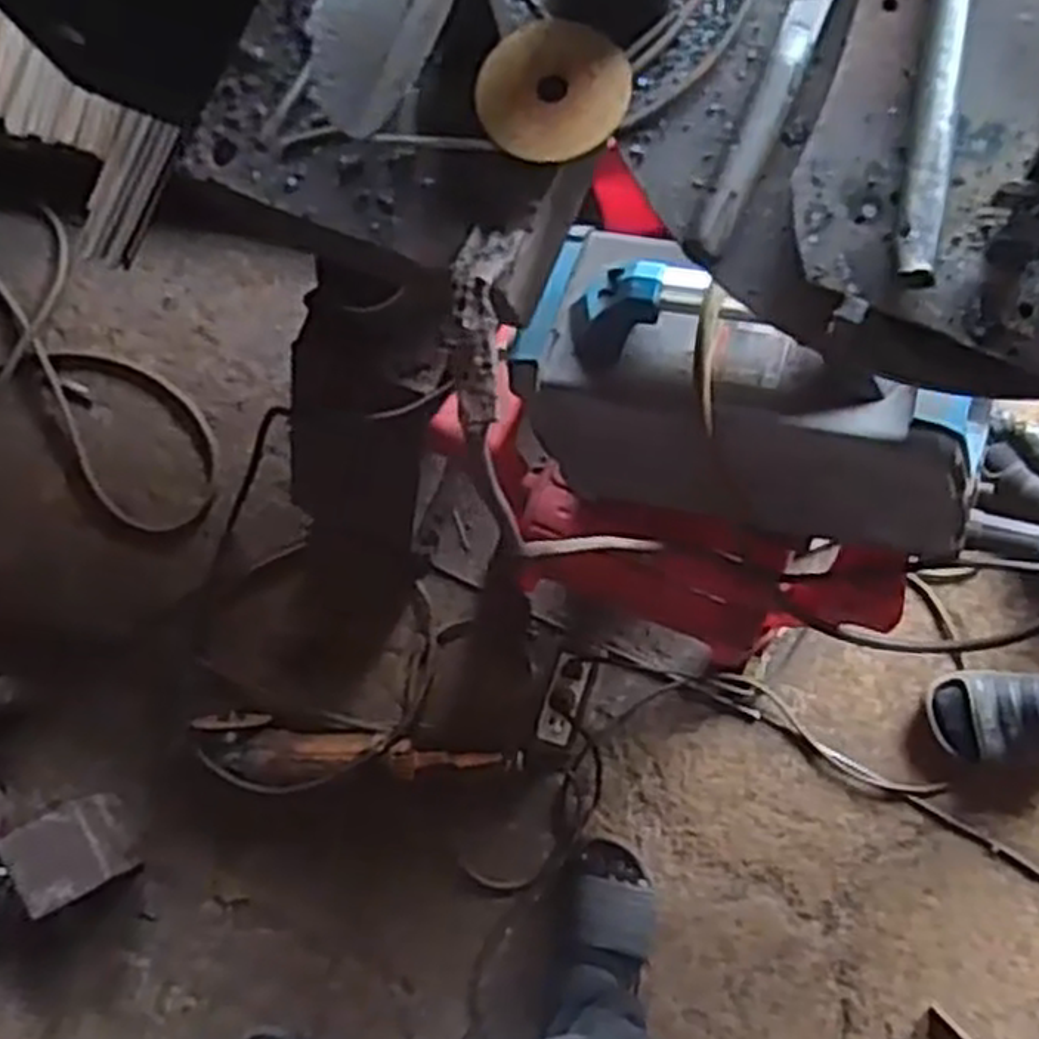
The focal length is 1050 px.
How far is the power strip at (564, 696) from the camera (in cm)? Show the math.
Opposite edges: (579, 657), (553, 752)
Physical span ≈ 12.0 cm
Span in the image = √((579 - 553)² + (752 - 657)²) = 98 px
Distance = focal length × physical span / span in the image = 1050 × 12.0 / 98 = 128.6 cm
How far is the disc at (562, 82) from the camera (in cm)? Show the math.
Opposite edges: (473, 91), (632, 91)
Physical span ≈ 7.9 cm
Span in the image = 632 - 473 = 159 px
Distance = focal length × physical span / span in the image = 1050 × 7.9 / 159 = 52.2 cm
